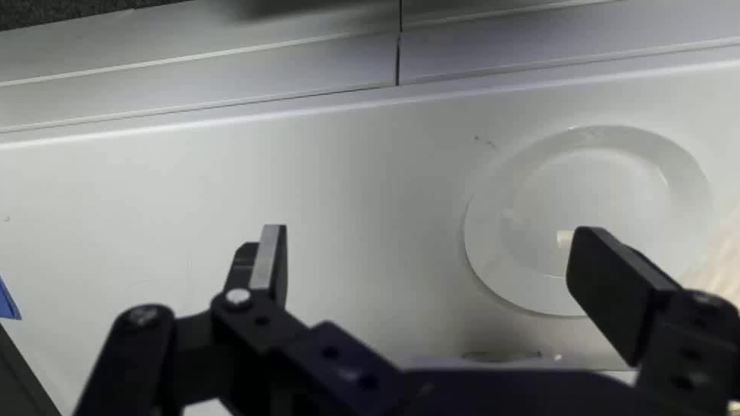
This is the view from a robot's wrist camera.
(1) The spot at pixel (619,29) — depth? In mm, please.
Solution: 479
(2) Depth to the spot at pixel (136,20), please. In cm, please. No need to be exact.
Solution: 101
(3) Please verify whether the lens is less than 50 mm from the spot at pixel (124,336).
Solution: no
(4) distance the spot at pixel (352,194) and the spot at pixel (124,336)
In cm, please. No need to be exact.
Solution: 36
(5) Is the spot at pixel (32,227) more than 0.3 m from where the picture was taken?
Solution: yes
